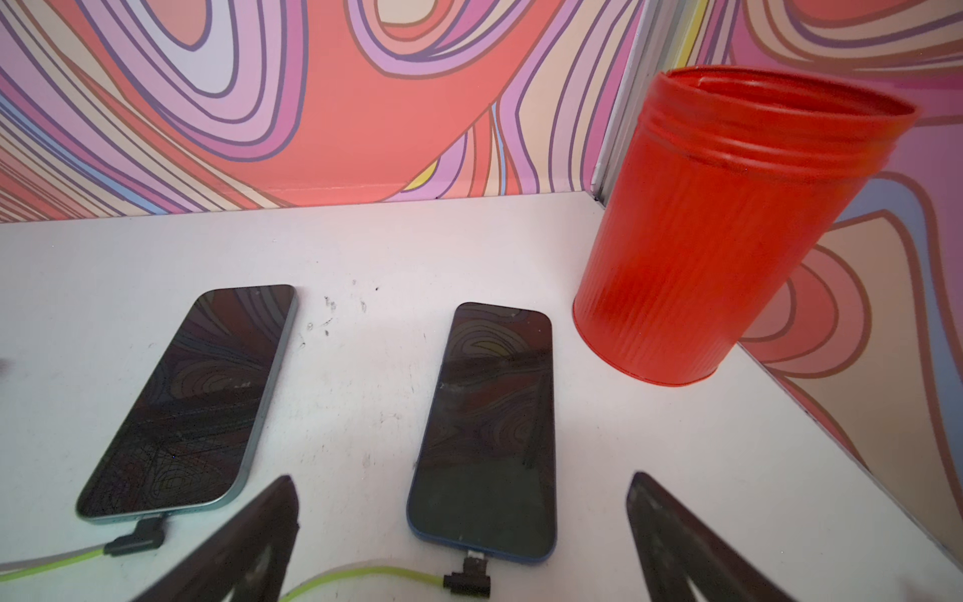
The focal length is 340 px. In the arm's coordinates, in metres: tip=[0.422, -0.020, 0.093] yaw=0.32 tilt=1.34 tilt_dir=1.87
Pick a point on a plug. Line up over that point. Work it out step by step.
Plug: pixel (468, 576)
Where the gripper would land: (455, 576)
Offset right in the picture ≈ 0.005 m
Offset up in the picture ≈ 0.000 m
Picture right, in the arm's axes = (cos(yaw), sin(yaw)) = (cos(0.32), sin(0.32)) = (0.949, 0.315)
Picture up, in the arm's axes = (-sin(yaw), cos(yaw)) = (-0.315, 0.949)
Move = offset right × picture right + offset up × picture up = 0.005 × (0.949, 0.315) + 0.000 × (-0.315, 0.949) = (0.005, 0.002) m
New position = tip + move = (0.422, -0.020) + (0.005, 0.002) = (0.427, -0.018) m
Length of the move = √(0.005² + 0.002²) = 0.005 m
Lined up already (within 0.02 m)? 0.005 < 0.02, so yes
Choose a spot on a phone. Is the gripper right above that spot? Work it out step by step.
Phone: pixel (489, 417)
Where the gripper would land: (455, 576)
Offset right in the picture ≈ 0.018 m
Offset up in the picture ≈ 0.069 m
Picture right, in the arm's axes = (cos(yaw), sin(yaw)) = (cos(0.32), sin(0.32)) = (0.949, 0.315)
Picture up, in the arm's axes = (-sin(yaw), cos(yaw)) = (-0.315, 0.949)
Move = offset right × picture right + offset up × picture up = 0.018 × (0.949, 0.315) + 0.069 × (-0.315, 0.949) = (-0.005, 0.071) m
New position = tip + move = (0.422, -0.020) + (-0.005, 0.071) = (0.417, 0.051) m
Length of the move = √((-0.005)² + 0.071²) = 0.071 m
Lined up (within 0.02 m)? 0.071 ≥ 0.02, so no
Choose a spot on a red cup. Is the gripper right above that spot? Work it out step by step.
Red cup: pixel (730, 234)
Where the gripper would land: (455, 576)
Offset right in the picture ≈ 0.124 m
Offset up in the picture ≈ 0.102 m
Picture right, in the arm's axes = (cos(yaw), sin(yaw)) = (cos(0.32), sin(0.32)) = (0.949, 0.315)
Picture up, in the arm's axes = (-sin(yaw), cos(yaw)) = (-0.315, 0.949)
Move = offset right × picture right + offset up × picture up = 0.124 × (0.949, 0.315) + 0.102 × (-0.315, 0.949) = (0.086, 0.136) m
New position = tip + move = (0.422, -0.020) + (0.086, 0.136) = (0.508, 0.116) m
Length of the move = √(0.086² + 0.136²) = 0.161 m
Lined up (within 0.02 m)? 0.161 ≥ 0.02, so no
